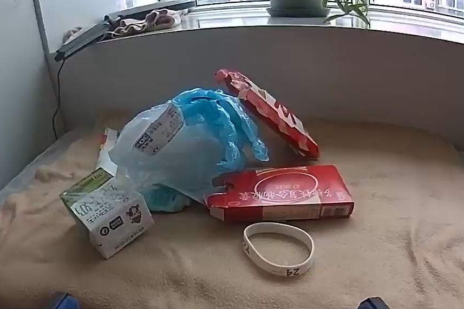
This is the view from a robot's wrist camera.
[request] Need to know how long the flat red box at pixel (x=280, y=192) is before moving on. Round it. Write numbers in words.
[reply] Six inches
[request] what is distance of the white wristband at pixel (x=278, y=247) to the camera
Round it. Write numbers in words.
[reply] Twelve inches
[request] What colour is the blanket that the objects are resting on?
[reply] Tan
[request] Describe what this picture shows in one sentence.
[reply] A small pile of red and white packaging and a crumpled plastic bag sits on a tan blanket with a white wristband in front, below a windowsill with a potted plant.
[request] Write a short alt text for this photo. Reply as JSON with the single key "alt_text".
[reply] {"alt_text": "Red and white boxes, a blue and clear plastic bag and a white wristband on a tan blanket below a windowsill"}
